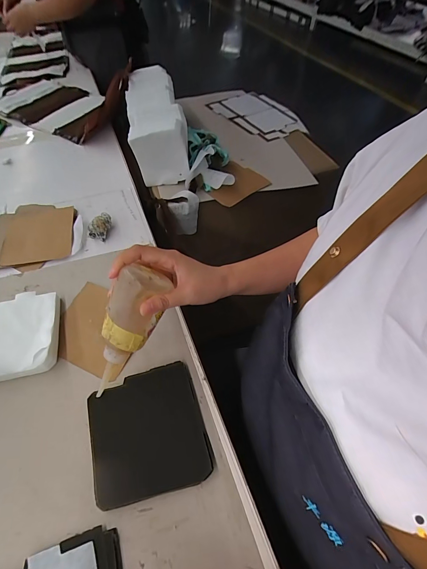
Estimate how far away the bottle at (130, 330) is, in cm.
35.2
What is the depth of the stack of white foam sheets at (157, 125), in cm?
72.5
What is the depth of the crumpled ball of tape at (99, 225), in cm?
56.4
